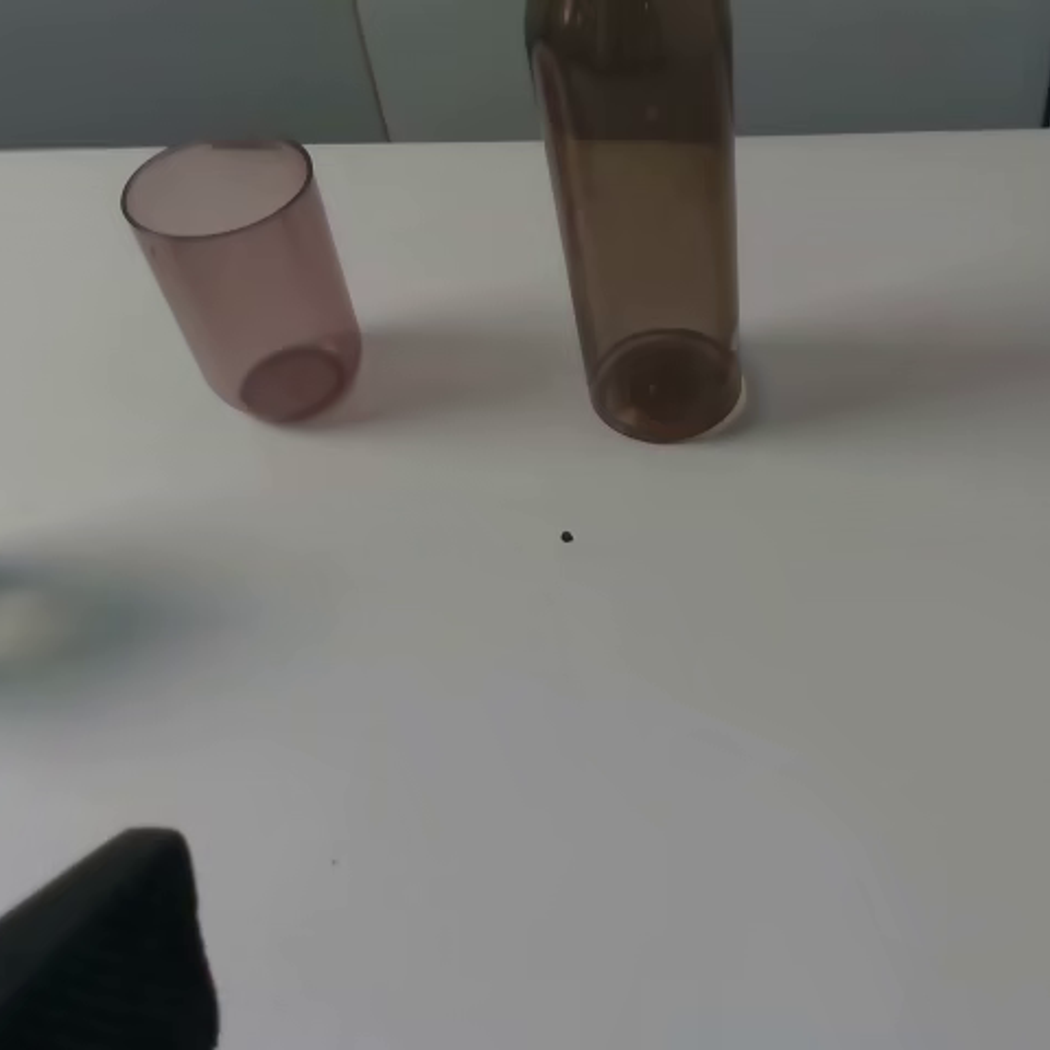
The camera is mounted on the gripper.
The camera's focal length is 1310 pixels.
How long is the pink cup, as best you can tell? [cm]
10.4cm.

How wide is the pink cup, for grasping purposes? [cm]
6.1cm.

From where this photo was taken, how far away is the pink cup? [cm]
45.6cm.

